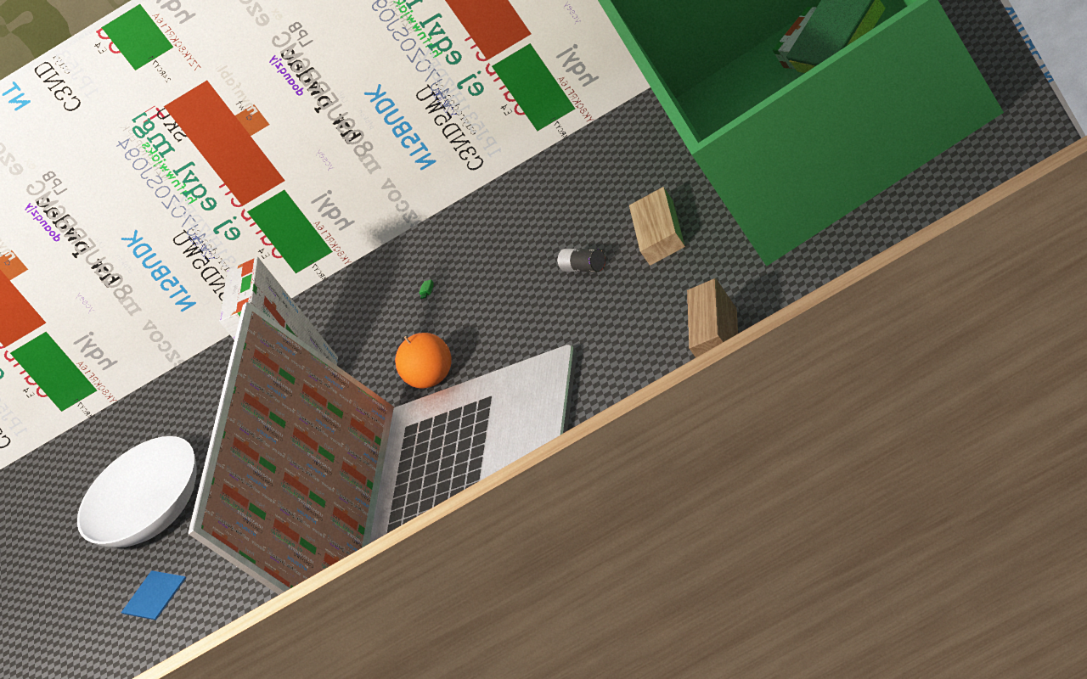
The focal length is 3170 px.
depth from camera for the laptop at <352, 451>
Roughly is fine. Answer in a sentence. The laptop at <352, 451> is at a depth of 3.5 meters.
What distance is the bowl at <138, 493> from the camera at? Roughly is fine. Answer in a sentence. From the viewpoint of this photo, the bowl at <138, 493> is 3.7 meters away.
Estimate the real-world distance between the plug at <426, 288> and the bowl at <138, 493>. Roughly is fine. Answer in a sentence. As the crow flies, the plug at <426, 288> to the bowl at <138, 493> is 0.4 meters.
